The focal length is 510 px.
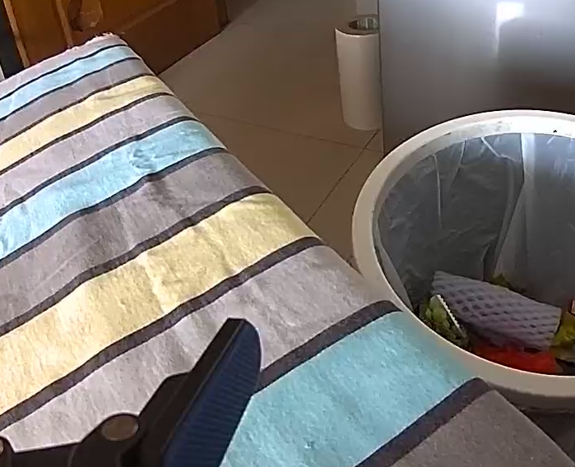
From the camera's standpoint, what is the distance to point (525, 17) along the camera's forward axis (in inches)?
25.58

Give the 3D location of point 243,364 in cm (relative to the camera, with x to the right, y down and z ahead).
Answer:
(-1.1, 2.8, 10.8)

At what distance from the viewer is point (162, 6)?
1.50 meters

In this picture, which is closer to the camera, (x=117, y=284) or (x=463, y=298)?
(x=117, y=284)

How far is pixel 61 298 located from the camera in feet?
0.78

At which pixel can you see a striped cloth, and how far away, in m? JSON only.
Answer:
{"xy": [39, 217], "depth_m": 0.287}

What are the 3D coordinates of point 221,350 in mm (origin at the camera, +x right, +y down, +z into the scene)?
(-14, 24, 103)

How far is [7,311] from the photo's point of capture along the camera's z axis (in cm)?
23.8

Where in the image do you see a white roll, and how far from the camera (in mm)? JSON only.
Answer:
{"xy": [359, 73], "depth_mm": 1068}

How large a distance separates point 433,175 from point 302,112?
95.8 centimetres

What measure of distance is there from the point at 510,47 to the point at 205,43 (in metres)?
1.27

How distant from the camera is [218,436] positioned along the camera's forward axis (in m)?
0.09

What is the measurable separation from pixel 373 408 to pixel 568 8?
2.256ft

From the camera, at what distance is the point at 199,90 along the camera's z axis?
1467 millimetres

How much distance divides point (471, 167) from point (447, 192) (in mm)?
28

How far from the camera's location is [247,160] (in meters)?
1.17

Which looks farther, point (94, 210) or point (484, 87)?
point (484, 87)

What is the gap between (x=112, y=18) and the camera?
4.451ft
